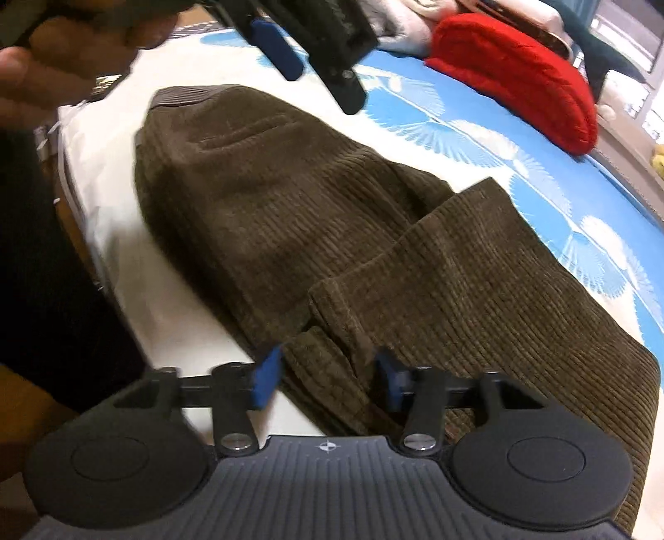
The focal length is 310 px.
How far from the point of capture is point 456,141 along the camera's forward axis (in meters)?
0.44

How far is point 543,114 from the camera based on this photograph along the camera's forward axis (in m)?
0.64

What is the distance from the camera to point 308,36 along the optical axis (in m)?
0.12

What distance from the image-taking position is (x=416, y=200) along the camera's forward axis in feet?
0.79

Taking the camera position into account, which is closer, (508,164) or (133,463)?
(133,463)

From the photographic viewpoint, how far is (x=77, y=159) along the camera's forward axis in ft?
0.90

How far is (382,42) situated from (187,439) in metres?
1.11

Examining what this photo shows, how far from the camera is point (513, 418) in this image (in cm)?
6.0

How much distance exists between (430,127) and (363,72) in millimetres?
254

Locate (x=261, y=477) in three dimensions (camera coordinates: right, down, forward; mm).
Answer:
(-13, 36, 48)

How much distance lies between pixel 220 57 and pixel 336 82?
58.1 centimetres

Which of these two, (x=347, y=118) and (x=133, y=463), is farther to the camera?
(x=347, y=118)

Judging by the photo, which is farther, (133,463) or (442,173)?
(442,173)

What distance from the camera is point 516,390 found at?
0.251ft

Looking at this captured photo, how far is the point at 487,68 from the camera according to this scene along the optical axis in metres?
0.68

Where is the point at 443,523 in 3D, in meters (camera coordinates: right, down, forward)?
(0.018, 0.038, 0.036)

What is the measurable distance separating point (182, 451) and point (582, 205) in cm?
68.2
